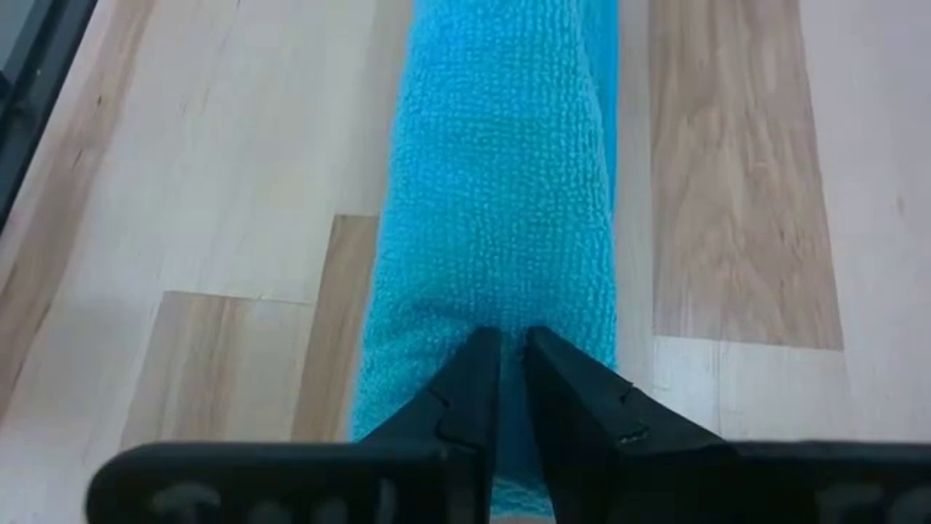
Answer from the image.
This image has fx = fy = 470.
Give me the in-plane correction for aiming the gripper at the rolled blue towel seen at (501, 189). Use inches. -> Left by 0.0 in, up by 1.3 in.
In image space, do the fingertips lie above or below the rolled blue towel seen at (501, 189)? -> Below.
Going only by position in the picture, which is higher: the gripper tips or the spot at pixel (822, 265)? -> The spot at pixel (822, 265).
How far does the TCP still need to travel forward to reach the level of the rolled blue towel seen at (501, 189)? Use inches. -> 0.8 in.
